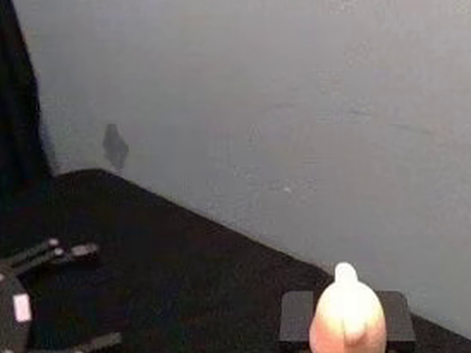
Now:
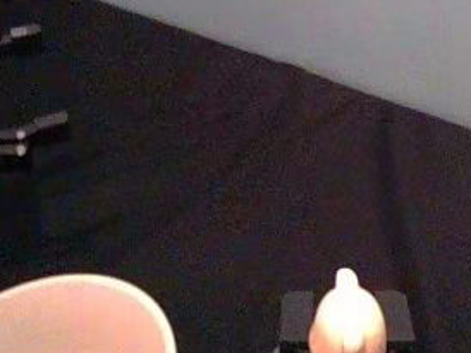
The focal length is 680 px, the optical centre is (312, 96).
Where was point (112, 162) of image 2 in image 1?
out of view
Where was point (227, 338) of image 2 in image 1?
out of view
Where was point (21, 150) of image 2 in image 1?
out of view
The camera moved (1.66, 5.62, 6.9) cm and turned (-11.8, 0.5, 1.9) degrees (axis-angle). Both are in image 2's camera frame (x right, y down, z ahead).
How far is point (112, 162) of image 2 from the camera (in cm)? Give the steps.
Same point in image 1: out of view, so can't triangulate
Depth ≈ 53.1 cm
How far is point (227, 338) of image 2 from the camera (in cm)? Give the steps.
Same point in image 1: out of view, so can't triangulate
Depth ≈ 37.2 cm
